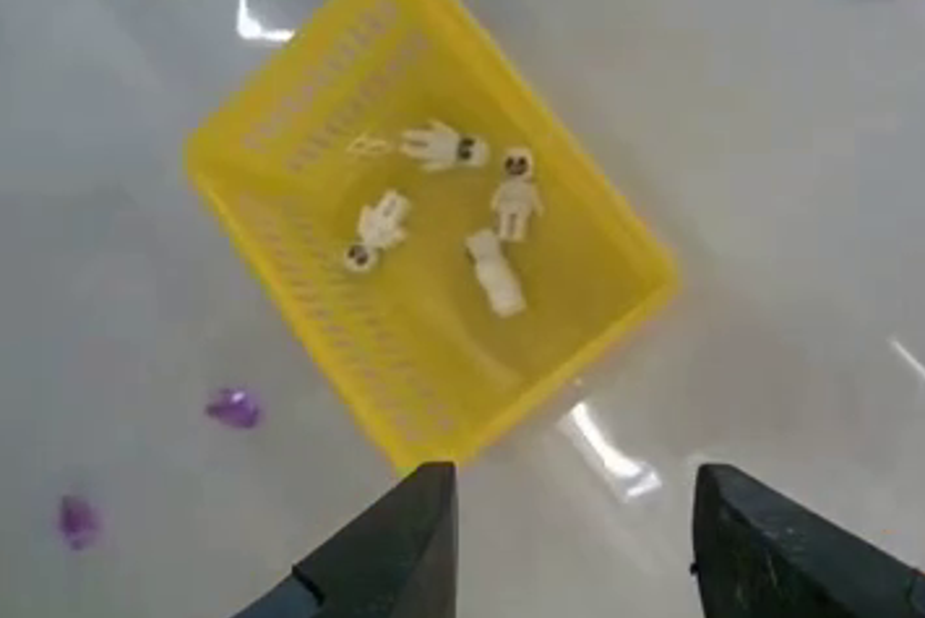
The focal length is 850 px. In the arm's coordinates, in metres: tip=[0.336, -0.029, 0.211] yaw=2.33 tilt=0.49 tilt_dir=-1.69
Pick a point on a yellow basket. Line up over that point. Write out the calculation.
Yellow basket: at (444, 371)
Spot straight below the gripper: (733, 426)
Error right in the image ~ -0.109 m
Error up in the image ~ 0.020 m
Image right, in the arm's axes = (cos(yaw), sin(yaw)) = (cos(2.33), sin(2.33)) = (-0.688, 0.725)
Image up, in the arm's axes = (-sin(yaw), cos(yaw)) = (-0.725, -0.688)
Move = error right * image right + error up * image up = -0.109 * (-0.688, 0.725) + 0.020 * (-0.725, -0.688) = (0.060, -0.093) m
Goal = tip + move = (0.336, -0.029) + (0.060, -0.093) = (0.396, -0.122) m
Distance to move = sqrt(0.060**2 + (-0.093)**2) = 0.111 m
Lined up before moving (within 0.02 m)? 0.111 >= 0.02, so no
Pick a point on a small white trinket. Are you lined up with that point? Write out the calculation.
Small white trinket: at (431, 142)
Spot straight below the gripper: (733, 426)
Error right in the image ~ -0.110 m
Error up in the image ~ 0.107 m
Image right, in the arm's axes = (cos(yaw), sin(yaw)) = (cos(2.33), sin(2.33)) = (-0.688, 0.725)
Image up, in the arm's axes = (-sin(yaw), cos(yaw)) = (-0.725, -0.688)
Move = error right * image right + error up * image up = -0.110 * (-0.688, 0.725) + 0.107 * (-0.725, -0.688) = (-0.002, -0.153) m
Goal = tip + move = (0.336, -0.029) + (-0.002, -0.153) = (0.334, -0.182) m
Distance to move = sqrt((-0.002)**2 + (-0.153)**2) = 0.153 m
Lined up (within 0.02 m)? 0.153 >= 0.02, so no
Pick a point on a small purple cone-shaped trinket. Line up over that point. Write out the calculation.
Small purple cone-shaped trinket: at (235, 408)
Spot straight below the gripper: (733, 426)
Error right in the image ~ -0.205 m
Error up in the image ~ 0.004 m
Image right, in the arm's axes = (cos(yaw), sin(yaw)) = (cos(2.33), sin(2.33)) = (-0.688, 0.725)
Image up, in the arm's axes = (-sin(yaw), cos(yaw)) = (-0.725, -0.688)
Move = error right * image right + error up * image up = -0.205 * (-0.688, 0.725) + 0.004 * (-0.725, -0.688) = (0.138, -0.151) m
Goal = tip + move = (0.336, -0.029) + (0.138, -0.151) = (0.474, -0.180) m
Distance to move = sqrt(0.138**2 + (-0.151)**2) = 0.205 m
Lined up before moving (within 0.02 m)? 0.205 >= 0.02, so no
